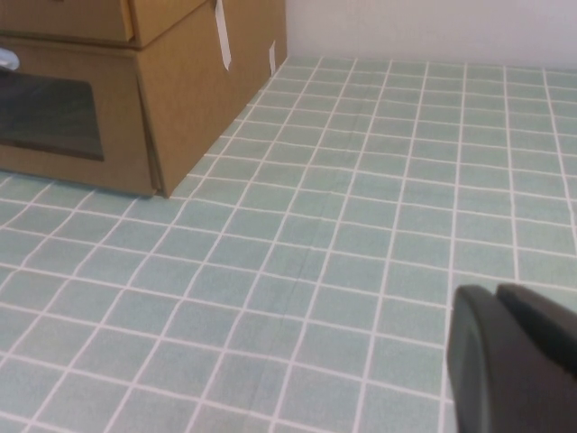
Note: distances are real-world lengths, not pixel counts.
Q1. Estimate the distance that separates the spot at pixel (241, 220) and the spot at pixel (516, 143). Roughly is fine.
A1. 31 cm

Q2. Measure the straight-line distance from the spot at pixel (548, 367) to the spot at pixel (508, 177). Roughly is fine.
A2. 49 cm

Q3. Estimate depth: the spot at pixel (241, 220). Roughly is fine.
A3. 50 cm

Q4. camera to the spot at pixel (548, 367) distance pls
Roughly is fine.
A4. 9 cm

